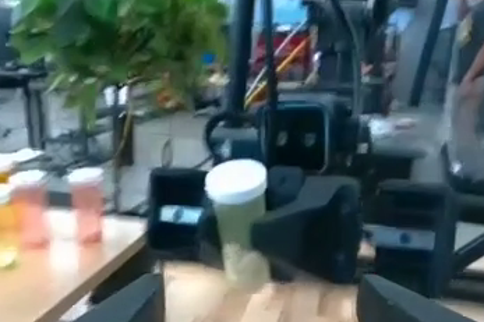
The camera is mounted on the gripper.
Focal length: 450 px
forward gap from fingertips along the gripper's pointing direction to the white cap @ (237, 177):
9.6 centimeters.
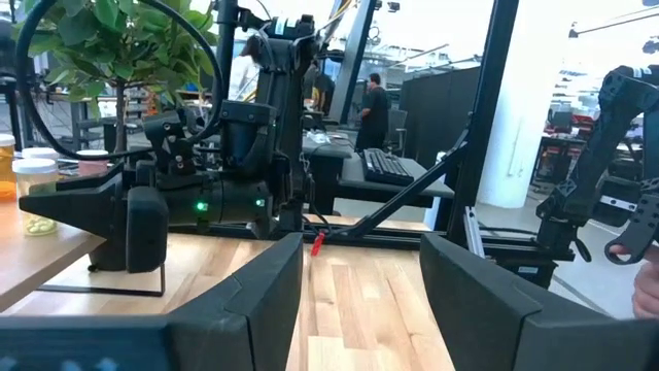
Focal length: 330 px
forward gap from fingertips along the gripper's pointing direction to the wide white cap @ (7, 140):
23.3 centimeters.
